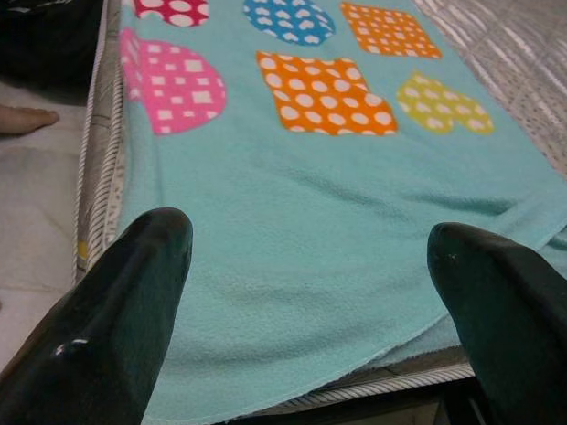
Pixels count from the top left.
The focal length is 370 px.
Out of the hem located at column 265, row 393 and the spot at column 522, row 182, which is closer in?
The hem located at column 265, row 393.
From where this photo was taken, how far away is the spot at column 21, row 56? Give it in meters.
Around 0.827 meters.
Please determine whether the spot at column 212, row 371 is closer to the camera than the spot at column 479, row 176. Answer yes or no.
Yes.
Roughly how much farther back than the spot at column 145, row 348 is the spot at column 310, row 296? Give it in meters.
Around 0.193 meters.
